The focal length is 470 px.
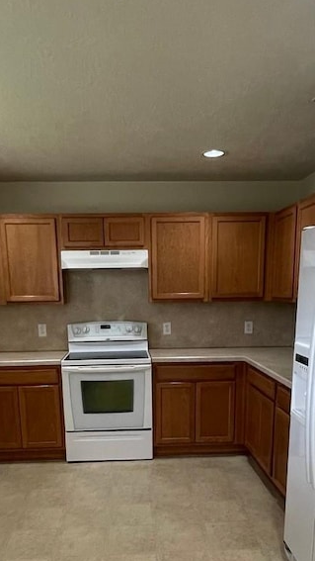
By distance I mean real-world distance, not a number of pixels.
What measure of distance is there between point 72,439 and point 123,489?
75 centimetres

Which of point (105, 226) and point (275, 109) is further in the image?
point (105, 226)

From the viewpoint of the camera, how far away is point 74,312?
14.7 ft

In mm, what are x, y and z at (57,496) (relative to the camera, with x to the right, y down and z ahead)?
(-725, 1548, 3154)

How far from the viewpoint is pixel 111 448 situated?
3823 mm

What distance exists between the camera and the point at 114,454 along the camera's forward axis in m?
3.83

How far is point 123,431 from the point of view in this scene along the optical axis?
383cm

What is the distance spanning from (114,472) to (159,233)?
204 cm

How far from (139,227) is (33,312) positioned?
1.27 meters

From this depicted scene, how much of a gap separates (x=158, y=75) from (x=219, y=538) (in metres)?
2.43

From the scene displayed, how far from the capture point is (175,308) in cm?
455

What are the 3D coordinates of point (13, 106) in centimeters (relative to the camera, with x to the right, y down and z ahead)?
(-75, -86, 274)

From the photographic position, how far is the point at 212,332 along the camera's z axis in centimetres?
457

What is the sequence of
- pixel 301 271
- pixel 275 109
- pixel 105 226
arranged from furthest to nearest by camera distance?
pixel 105 226, pixel 275 109, pixel 301 271

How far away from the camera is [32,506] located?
300 cm

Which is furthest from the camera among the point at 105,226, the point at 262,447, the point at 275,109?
the point at 105,226

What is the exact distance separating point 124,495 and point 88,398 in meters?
0.93

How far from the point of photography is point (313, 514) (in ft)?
6.40

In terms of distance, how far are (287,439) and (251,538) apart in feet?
2.15

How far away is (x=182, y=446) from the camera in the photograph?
3.89m

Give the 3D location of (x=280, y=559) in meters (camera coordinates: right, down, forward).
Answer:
(0.68, 1.51, 2.31)

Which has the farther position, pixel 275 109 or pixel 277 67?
pixel 275 109
